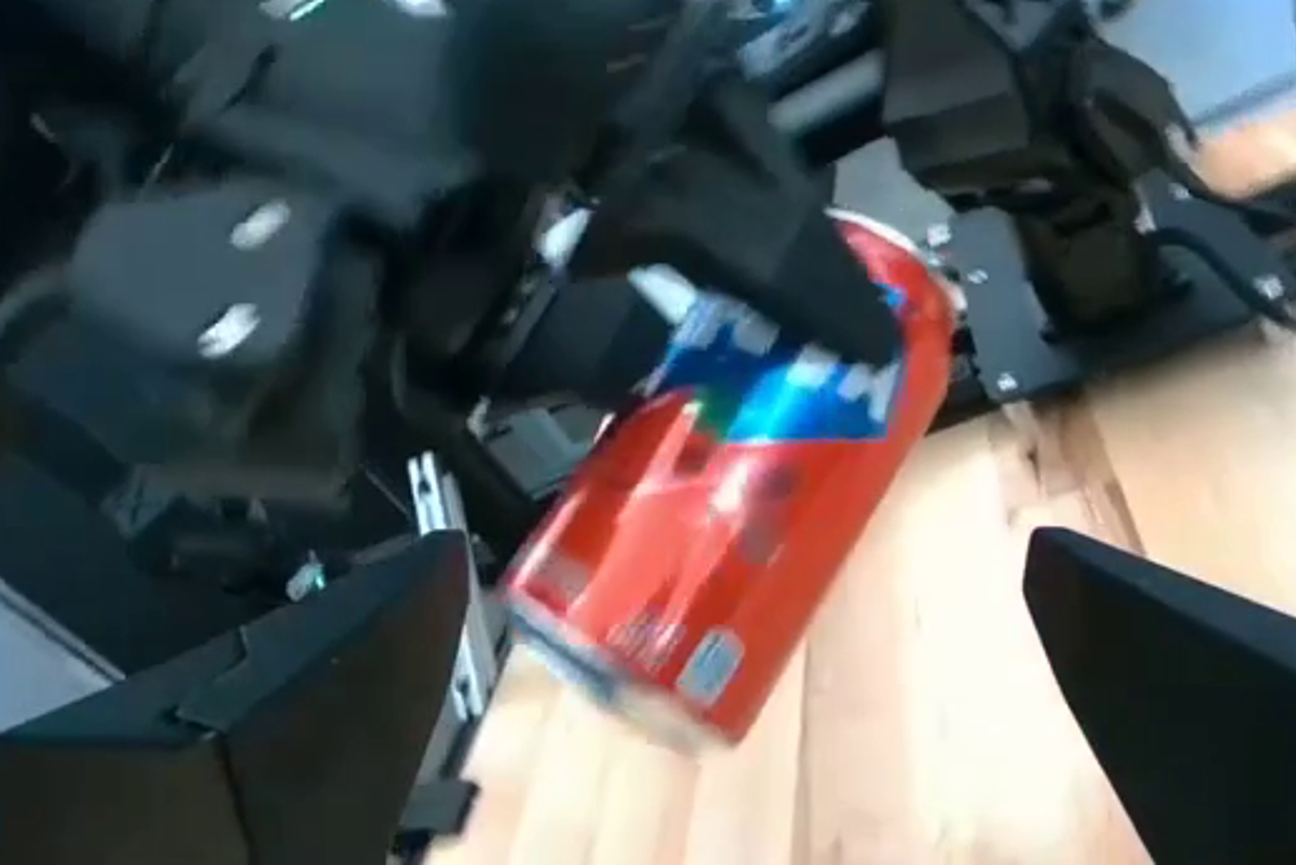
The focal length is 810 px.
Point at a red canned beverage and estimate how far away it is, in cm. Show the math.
Position in the image: (683, 555)
Edge pixels: (599, 701), (879, 225)
Apparent size = √((879 - 599)² + (701 - 225)²) = 552 px
Actual size ≈ 11.9 cm
Depth = focal length · actual size / apparent size = 810 · 11.9 / 552 = 17.5 cm
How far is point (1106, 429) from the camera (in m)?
0.348
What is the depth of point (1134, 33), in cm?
270.3
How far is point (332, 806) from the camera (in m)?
0.072
